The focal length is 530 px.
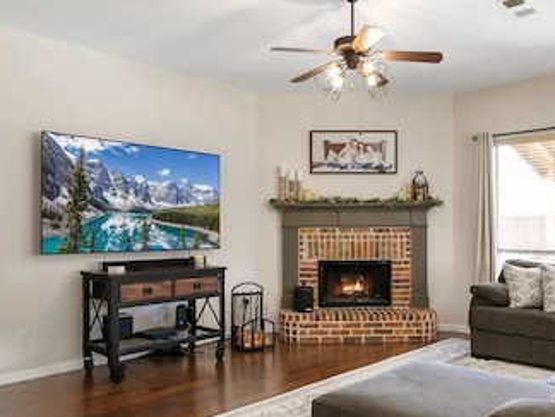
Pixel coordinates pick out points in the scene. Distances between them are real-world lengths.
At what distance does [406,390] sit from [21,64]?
3838 mm

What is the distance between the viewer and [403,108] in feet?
20.2

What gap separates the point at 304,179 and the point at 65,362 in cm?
305

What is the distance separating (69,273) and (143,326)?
85cm

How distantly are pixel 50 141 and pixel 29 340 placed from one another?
1.59 metres

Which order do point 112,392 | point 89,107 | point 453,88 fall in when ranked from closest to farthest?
point 112,392 < point 89,107 < point 453,88

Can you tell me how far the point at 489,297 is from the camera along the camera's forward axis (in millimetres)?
4757

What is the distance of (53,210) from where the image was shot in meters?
4.46

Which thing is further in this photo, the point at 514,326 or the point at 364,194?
the point at 364,194

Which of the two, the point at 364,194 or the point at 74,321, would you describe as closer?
the point at 74,321

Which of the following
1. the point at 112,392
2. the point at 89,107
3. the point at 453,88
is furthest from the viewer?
the point at 453,88

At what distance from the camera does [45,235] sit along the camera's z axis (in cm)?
442

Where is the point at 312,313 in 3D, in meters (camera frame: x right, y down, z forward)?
(0.38, 1.10, 5.59)

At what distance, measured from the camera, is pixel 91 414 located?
11.6 feet

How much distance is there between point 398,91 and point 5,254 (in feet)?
14.0

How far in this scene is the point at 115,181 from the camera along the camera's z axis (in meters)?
4.80

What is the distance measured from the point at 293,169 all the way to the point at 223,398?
9.86 ft

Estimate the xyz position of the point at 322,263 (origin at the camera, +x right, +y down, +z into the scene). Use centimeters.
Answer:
(53, 63, 610)

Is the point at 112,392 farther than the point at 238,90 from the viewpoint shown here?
No

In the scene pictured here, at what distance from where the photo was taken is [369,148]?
241 inches

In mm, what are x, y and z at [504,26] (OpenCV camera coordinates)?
(1769, -1411, 4044)

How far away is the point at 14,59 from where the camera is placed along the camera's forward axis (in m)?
4.35

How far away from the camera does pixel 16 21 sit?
4.14 meters
